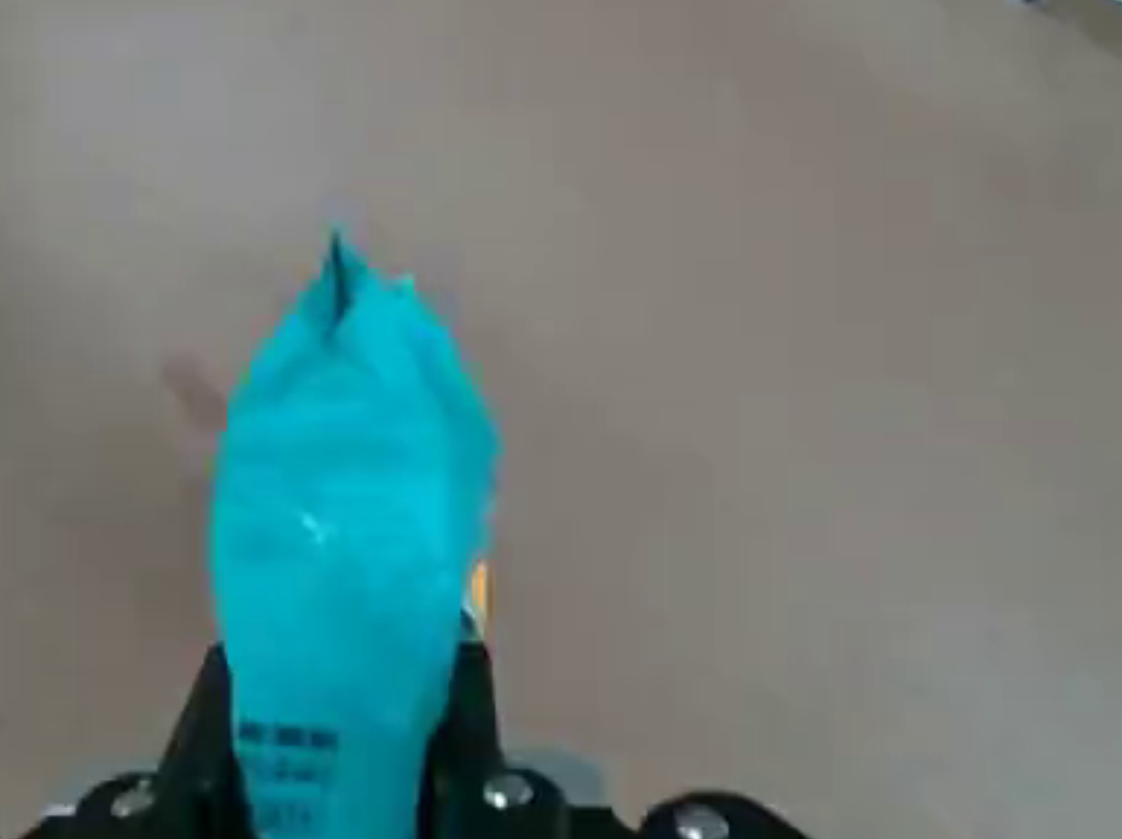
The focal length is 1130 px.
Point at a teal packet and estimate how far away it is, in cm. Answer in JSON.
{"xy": [359, 453], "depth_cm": 12.4}
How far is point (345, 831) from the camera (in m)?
0.113
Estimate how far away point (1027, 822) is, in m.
0.505
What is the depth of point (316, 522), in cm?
11.9
